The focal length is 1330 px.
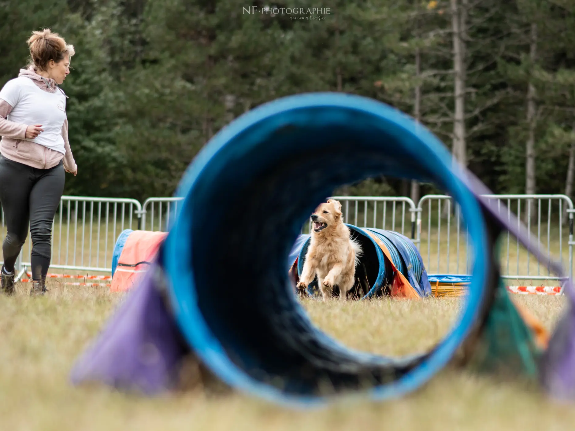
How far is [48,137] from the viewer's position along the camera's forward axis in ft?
31.5

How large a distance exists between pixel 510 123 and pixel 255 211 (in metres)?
44.2

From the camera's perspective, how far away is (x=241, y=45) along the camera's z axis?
137 ft

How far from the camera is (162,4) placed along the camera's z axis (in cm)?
4093

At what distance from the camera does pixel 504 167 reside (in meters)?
49.9

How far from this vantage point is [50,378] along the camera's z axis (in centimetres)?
516

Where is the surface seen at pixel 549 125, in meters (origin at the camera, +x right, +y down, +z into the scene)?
(8.15, -2.80, 41.35)

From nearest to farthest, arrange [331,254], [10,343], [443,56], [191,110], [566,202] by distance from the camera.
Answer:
1. [10,343]
2. [331,254]
3. [566,202]
4. [191,110]
5. [443,56]

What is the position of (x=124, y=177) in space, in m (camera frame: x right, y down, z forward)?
(-6.63, -1.56, 54.15)

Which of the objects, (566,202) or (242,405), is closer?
(242,405)

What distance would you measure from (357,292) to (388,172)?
664 centimetres

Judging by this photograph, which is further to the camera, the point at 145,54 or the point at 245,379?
the point at 145,54

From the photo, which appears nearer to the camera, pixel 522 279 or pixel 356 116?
pixel 356 116

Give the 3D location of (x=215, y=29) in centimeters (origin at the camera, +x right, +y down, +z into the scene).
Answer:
(-228, -592, 4237)

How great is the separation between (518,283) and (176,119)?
88.7 feet

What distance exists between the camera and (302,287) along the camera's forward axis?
1377cm

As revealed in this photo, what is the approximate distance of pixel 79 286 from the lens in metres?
13.6

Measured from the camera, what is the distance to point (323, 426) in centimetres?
411

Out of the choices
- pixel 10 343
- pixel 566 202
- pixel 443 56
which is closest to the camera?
pixel 10 343

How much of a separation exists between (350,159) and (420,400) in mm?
2780

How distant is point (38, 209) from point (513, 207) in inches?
1492

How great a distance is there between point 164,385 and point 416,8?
35409 millimetres

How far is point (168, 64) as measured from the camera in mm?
42529
